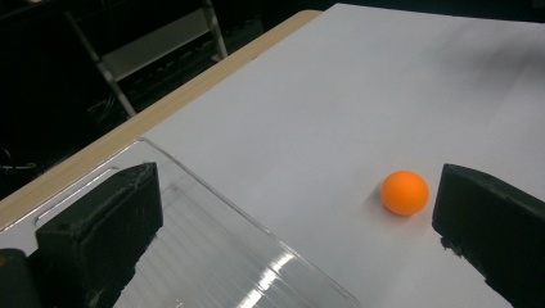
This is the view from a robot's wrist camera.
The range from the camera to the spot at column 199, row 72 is 202.3 centimeters.
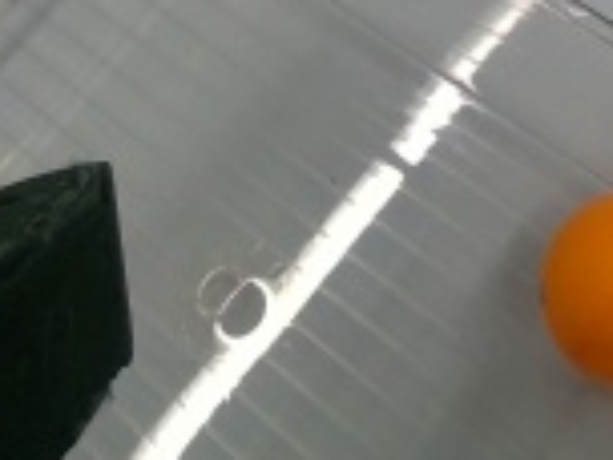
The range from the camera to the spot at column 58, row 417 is 8.2 centimeters.
